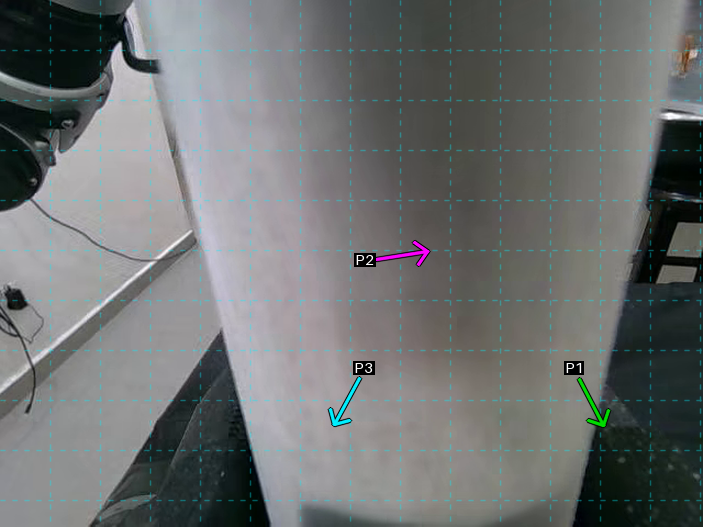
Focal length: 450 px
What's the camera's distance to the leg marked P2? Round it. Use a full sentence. From the viewpoint of this photo, the leg marked P2 is 5 cm away.
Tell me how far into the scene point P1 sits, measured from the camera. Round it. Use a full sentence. Relative to the camera, point P1 sits at a depth of 7 cm.
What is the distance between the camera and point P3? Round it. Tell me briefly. The depth at point P3 is 5 cm.
